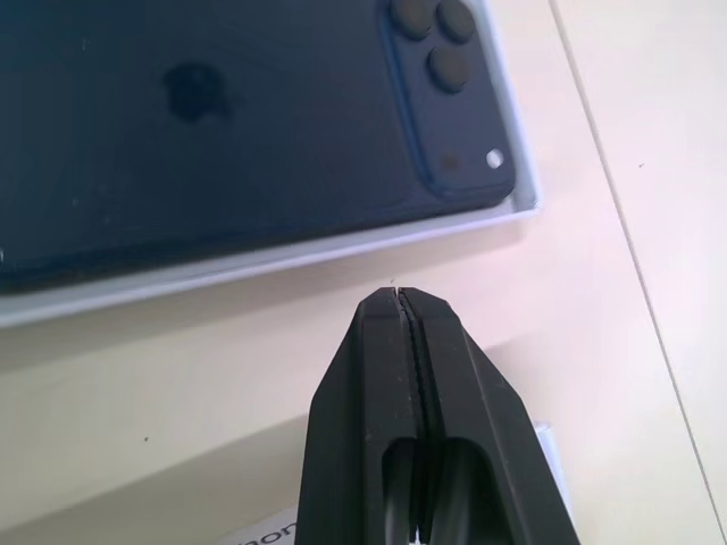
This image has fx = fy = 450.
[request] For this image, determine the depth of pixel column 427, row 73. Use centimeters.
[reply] 14.1 cm.
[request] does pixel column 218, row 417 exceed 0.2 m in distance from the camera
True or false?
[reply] false
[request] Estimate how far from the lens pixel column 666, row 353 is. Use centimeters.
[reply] Depth: 21.4 cm.
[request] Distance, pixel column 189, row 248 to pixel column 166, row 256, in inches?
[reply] Around 0.2 in.
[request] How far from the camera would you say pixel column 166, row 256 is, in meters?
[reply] Its depth is about 0.100 m.
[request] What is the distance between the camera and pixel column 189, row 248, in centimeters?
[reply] Depth: 10.1 cm.
